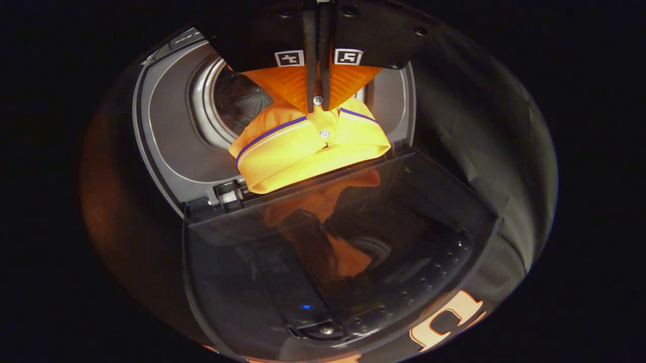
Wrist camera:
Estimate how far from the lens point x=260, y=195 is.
0.19m
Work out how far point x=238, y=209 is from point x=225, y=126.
0.13m
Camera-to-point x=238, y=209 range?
0.18m
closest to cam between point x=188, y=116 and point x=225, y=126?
Point x=188, y=116
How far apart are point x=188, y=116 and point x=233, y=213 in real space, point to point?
0.16m
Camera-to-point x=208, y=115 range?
0.17m
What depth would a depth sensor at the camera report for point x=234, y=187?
0.18m
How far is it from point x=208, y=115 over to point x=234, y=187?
0.12m
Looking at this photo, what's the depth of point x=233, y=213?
0.18m
